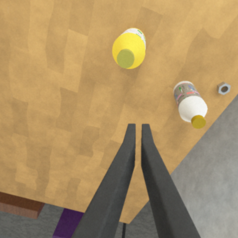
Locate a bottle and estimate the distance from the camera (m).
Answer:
(131, 45), 0.291 m

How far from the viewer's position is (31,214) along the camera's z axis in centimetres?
170.8

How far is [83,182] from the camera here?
2.729 ft

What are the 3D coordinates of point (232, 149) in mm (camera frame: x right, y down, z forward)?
(636, 168, 839)

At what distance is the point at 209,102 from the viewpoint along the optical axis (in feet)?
1.63

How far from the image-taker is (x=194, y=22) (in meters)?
0.39

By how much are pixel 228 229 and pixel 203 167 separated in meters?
0.38

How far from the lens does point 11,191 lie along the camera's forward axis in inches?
37.84

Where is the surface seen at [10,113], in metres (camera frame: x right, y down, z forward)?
(-0.397, -0.020, 0.644)

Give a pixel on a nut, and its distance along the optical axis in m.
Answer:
(225, 90), 0.460 m

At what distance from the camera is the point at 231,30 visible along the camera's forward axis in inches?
15.13

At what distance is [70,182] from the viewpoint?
0.85 metres

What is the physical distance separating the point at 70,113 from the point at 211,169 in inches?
34.96

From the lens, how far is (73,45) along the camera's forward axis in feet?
1.54
